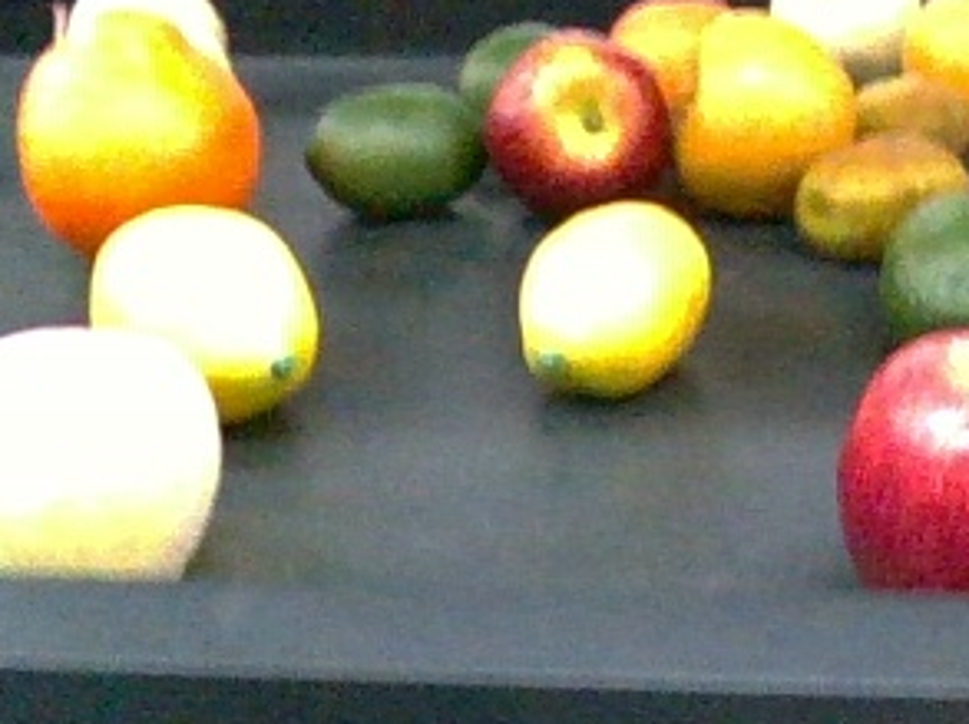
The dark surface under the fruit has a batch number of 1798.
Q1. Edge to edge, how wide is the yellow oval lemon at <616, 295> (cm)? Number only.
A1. 6.5

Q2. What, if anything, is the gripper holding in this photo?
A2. No gripper is visible, and nothing is seen being held.

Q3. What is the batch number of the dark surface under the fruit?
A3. The batch number of the dark surface is 1798.

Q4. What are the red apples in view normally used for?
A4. Eating

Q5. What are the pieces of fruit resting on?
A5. A dark grey surface

